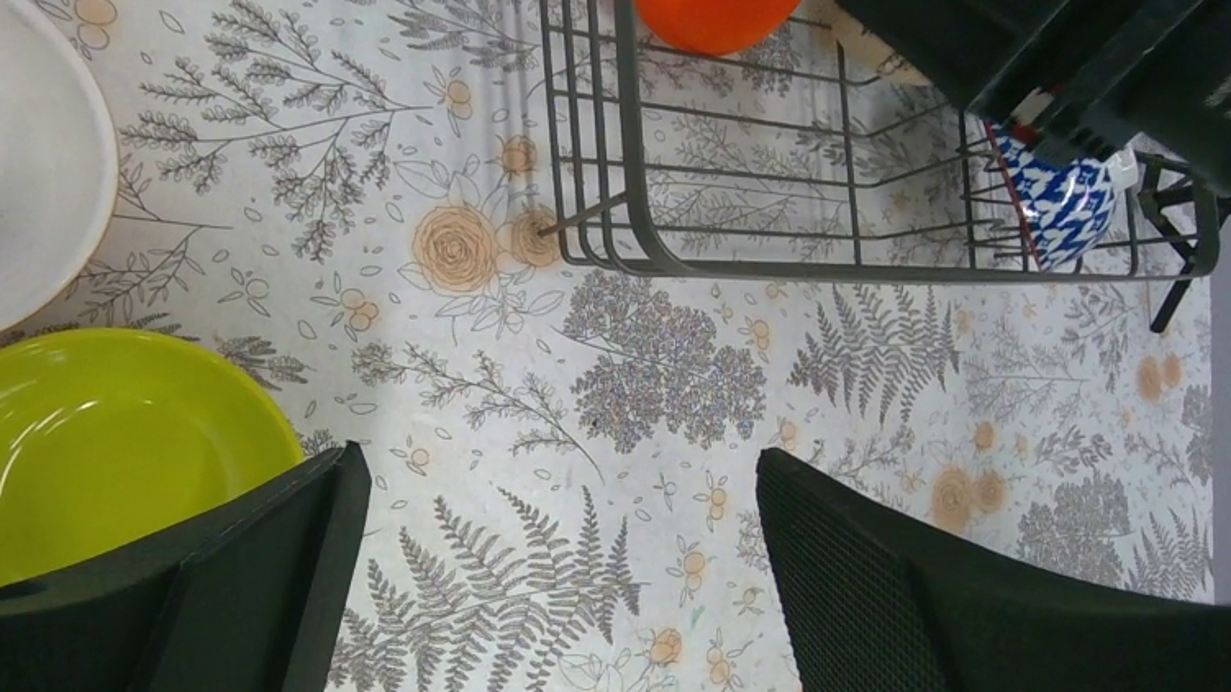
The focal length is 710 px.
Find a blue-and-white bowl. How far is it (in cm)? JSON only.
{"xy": [1062, 195], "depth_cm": 36.5}
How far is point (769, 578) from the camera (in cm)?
38.8
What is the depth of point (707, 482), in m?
0.372
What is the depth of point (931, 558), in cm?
8.5
